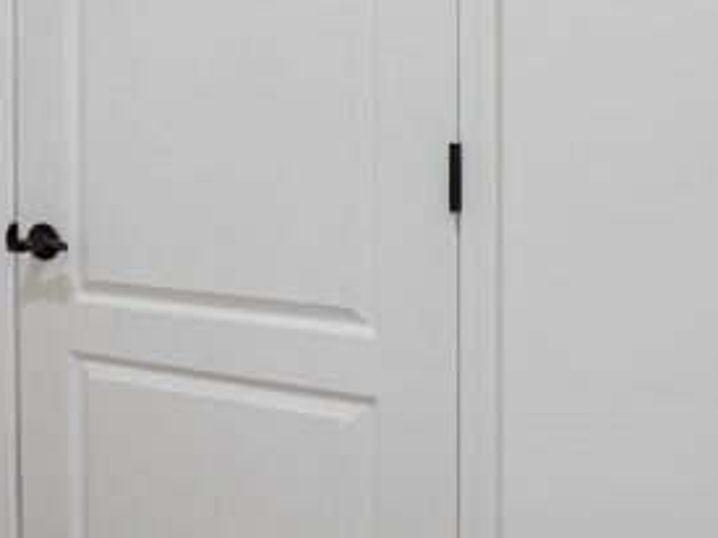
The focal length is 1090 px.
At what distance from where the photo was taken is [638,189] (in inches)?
59.5

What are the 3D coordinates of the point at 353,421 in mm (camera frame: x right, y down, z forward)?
(-8, 239, 1809)

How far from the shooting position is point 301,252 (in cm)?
181

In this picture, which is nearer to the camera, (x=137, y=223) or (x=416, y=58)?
(x=416, y=58)

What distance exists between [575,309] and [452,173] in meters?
0.27

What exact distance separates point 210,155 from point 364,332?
1.35 ft

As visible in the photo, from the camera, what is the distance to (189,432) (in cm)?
197

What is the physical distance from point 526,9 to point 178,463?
1.01 m

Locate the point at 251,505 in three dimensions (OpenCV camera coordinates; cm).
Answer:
(-18, 39, 193)

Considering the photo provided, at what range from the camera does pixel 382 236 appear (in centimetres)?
173

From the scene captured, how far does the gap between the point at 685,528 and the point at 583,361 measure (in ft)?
0.84

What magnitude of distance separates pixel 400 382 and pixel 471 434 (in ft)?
0.46

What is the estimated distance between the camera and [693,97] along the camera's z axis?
1457mm

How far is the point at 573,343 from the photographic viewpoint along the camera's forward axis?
159 cm

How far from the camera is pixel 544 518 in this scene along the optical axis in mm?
1651

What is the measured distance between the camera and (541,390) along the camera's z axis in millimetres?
1631

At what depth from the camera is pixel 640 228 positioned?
152 cm

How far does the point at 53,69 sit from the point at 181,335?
564mm

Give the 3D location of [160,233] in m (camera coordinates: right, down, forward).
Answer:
(-0.35, -0.07, 1.96)
